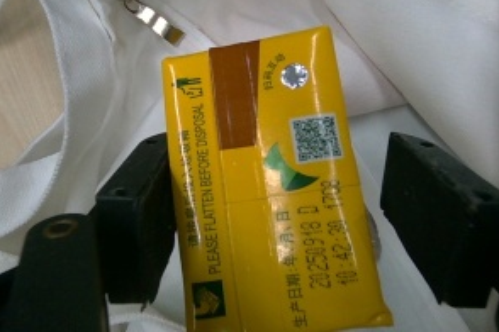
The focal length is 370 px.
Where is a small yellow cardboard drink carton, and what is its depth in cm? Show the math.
Location: (280, 273)
Endpoints: (175, 210), (357, 175)
Apparent size = √((357 − 175)² + (210 − 175)²) = 185 px
True size ≈ 3.8 cm
Distance from the camera = focal length × true size / apparent size = 370 × 3.8 / 185 = 7.6 cm
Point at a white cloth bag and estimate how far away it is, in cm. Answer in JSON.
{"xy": [460, 7], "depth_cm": 16.3}
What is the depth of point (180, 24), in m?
0.19
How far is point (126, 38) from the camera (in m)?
0.17
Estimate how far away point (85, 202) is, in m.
0.15
